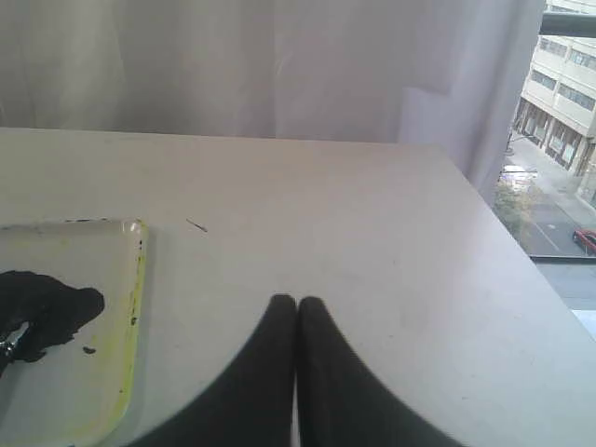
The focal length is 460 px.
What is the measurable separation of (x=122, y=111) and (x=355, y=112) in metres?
0.373

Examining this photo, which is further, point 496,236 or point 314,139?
point 314,139

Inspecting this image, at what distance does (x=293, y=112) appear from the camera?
732mm

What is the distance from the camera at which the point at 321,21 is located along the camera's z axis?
66.1 centimetres

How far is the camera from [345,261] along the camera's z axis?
1.493 feet

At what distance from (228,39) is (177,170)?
212mm

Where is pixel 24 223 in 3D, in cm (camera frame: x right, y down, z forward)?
(-29.6, 2.2, 50.4)

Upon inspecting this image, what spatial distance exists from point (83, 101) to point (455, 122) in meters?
0.592

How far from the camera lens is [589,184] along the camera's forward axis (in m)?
1.942

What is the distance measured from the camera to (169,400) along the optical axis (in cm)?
31.3

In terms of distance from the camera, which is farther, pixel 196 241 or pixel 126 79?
pixel 126 79

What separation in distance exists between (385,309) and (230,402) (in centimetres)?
34.6

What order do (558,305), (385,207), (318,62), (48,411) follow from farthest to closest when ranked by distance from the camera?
(318,62)
(385,207)
(558,305)
(48,411)

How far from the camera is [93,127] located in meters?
0.756

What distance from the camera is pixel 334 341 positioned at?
85mm

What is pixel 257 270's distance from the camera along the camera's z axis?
43.9cm

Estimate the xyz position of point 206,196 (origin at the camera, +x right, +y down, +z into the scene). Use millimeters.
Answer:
(-112, -9, 568)

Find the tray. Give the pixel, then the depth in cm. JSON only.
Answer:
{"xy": [116, 373], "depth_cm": 33.2}
